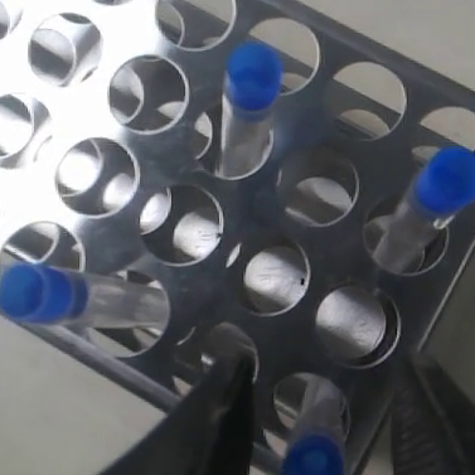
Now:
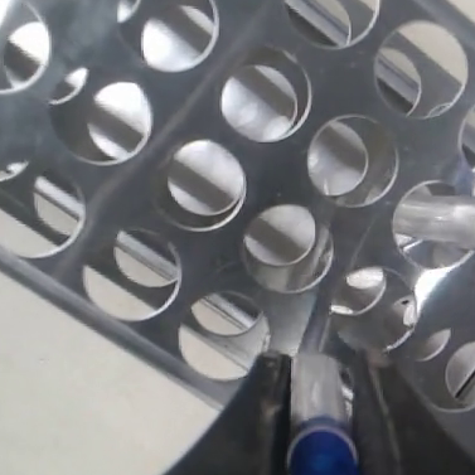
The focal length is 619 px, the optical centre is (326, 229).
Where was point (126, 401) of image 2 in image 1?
[47, 430]
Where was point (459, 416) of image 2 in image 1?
[276, 324]
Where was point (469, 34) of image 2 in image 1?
out of view
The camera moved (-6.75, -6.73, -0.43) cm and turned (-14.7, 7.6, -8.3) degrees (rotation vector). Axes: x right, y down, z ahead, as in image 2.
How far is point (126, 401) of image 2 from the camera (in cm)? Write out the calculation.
In image 1: (47, 430)
Lens distortion: small
Without the rotation = (47, 430) rotated by (14.7, -7.6, 8.3) degrees = (-60, 224)
Shift in x = -60 - 126 = -186 px
Pixels from centre = -60 - 326 = -386 px
Depth = (focal length · move right - pixels from centre · move ahead) / shift = (619 · (-6.75) - (-386) · (-0.43)) / (-186) = (-4178.25 - 165.98) / (-186) = -4344.23 / (-186) = 23.4 cm
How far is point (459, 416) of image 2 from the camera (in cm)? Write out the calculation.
In image 1: (276, 324)
Lens distortion: small
Without the rotation = (276, 324) rotated by (14.7, -7.6, 8.3) degrees = (190, 150)
Shift in x = 190 - 459 = -269 px
Pixels from centre = 190 - 326 = -136 px
Depth = (focal length · move right - pixels from centre · move ahead) / shift = (619 · (-6.75) - (-136) · (-0.43)) / (-269) = (-4178.25 - 58.48) / (-269) = -4236.73 / (-269) = 15.7 cm
